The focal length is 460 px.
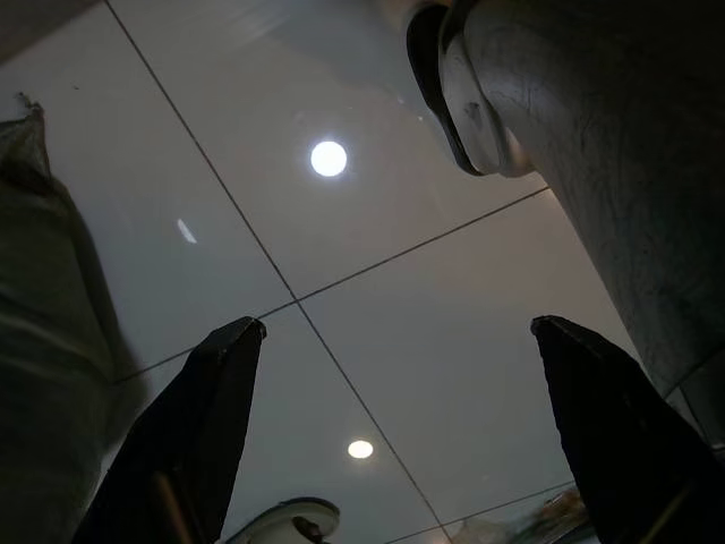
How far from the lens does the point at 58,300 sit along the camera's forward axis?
0.54 metres

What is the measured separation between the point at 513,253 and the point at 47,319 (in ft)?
1.99

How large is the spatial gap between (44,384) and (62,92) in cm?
34.2

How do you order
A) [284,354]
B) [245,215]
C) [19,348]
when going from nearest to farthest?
[19,348]
[245,215]
[284,354]

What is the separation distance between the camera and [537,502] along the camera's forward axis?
91.5 cm

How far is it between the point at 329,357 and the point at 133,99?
1.472 feet

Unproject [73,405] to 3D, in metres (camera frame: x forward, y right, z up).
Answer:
(0.555, -0.369, -0.169)

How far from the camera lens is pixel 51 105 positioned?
20.98 inches

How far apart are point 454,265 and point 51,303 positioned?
0.52 metres

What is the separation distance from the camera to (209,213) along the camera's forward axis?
0.61 meters

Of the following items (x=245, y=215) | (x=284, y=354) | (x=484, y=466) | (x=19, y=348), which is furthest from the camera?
(x=484, y=466)

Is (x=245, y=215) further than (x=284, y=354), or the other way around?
(x=284, y=354)

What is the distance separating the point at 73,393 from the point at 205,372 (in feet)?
1.98

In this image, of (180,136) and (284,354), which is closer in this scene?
(180,136)

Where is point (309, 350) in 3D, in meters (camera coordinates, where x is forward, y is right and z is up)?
(0.716, -0.095, -0.129)

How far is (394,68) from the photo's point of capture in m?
0.54

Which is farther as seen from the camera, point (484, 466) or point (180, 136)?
point (484, 466)

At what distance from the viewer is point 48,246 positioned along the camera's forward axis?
53.6 centimetres

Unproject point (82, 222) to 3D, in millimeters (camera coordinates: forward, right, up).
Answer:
(596, -383, 61)

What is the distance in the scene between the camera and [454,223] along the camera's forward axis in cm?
63.4

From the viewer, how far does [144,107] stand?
542 millimetres

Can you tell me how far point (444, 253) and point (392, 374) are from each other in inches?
9.05

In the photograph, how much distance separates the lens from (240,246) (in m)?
0.63
